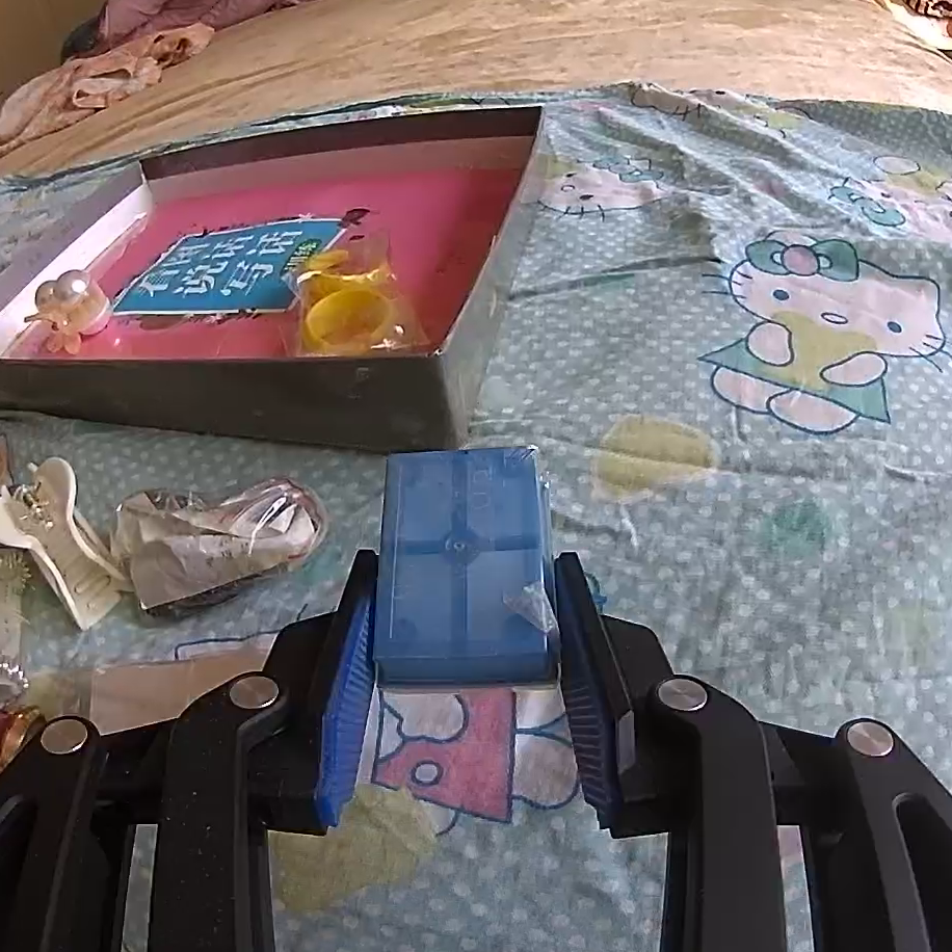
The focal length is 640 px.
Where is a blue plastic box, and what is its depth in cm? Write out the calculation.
Location: (460, 562)
Endpoints: (379, 571), (548, 564)
Span in pixels = √((548 - 379)² + (571 - 564)²) = 169 px
True span ≈ 2.8 cm
Distance from the camera = focal length · true span / span in pixels = 640 · 2.8 / 169 = 10.6 cm
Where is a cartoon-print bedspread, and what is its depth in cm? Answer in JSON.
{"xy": [837, 377], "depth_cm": 19.4}
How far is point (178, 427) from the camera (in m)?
0.231
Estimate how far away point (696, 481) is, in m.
0.179
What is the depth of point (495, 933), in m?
0.108
